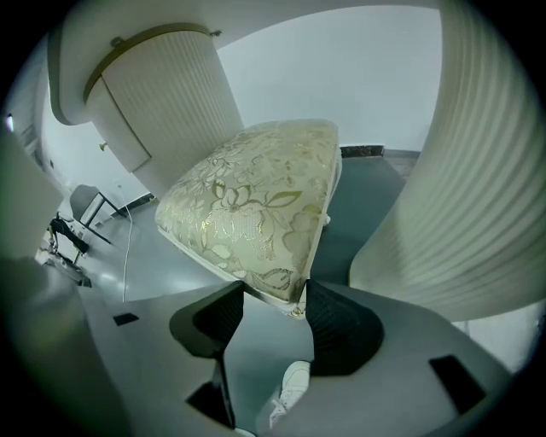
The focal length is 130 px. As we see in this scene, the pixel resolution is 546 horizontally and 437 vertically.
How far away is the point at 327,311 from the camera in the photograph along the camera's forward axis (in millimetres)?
68

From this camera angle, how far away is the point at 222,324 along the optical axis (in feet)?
0.215

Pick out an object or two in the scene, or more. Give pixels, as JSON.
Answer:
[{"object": "stool", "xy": [255, 205]}, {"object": "white shoe", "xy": [293, 385]}]

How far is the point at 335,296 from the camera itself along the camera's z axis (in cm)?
6.5

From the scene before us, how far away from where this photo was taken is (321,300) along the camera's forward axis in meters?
0.074

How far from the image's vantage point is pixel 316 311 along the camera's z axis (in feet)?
0.250

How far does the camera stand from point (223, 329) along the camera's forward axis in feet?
0.215

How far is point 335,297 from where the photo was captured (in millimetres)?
65
